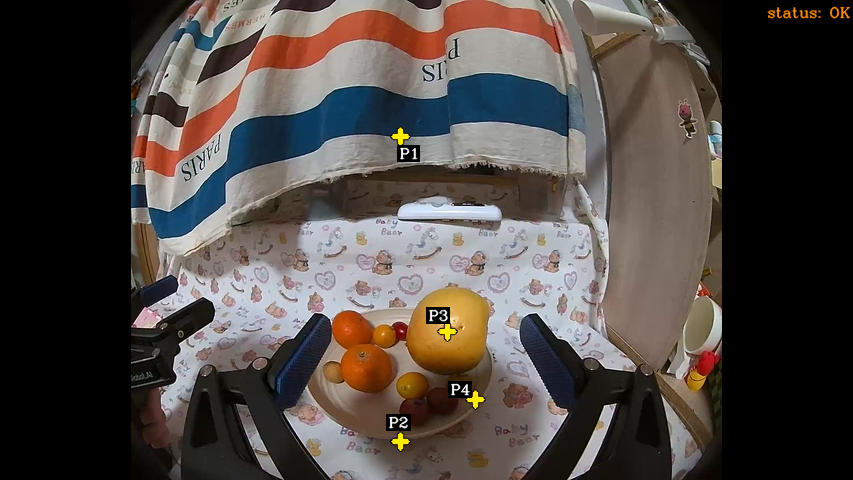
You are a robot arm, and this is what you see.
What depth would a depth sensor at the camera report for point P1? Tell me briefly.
Roughly 28.7 cm.

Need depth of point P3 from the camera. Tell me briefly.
18.3 cm from the camera.

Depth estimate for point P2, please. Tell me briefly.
Maybe 13.5 cm.

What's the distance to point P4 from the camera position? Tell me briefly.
Maybe 16.0 cm.

